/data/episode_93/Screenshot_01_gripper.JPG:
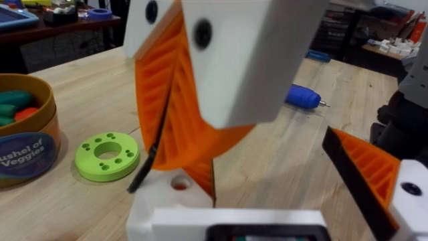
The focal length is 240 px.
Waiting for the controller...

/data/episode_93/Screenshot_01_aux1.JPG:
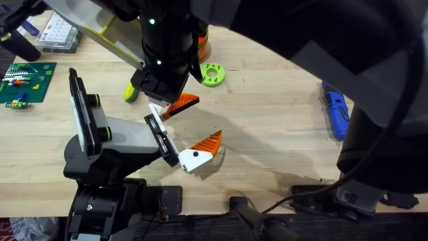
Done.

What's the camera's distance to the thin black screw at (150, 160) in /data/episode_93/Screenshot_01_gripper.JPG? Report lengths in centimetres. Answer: 12.0 centimetres
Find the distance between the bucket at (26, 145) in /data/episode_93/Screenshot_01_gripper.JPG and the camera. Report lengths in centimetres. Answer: 28.1 centimetres
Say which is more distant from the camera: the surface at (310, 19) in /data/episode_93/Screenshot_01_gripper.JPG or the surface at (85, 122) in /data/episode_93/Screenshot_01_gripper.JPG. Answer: The surface at (85, 122) in /data/episode_93/Screenshot_01_gripper.JPG
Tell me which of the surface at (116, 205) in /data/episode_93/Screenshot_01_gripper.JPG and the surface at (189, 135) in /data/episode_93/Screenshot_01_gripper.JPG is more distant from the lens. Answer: The surface at (116, 205) in /data/episode_93/Screenshot_01_gripper.JPG
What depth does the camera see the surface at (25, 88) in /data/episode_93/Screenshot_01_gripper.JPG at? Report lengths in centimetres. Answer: 34.7 centimetres
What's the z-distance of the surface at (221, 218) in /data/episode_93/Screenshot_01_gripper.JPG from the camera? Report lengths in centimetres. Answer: 8.4 centimetres
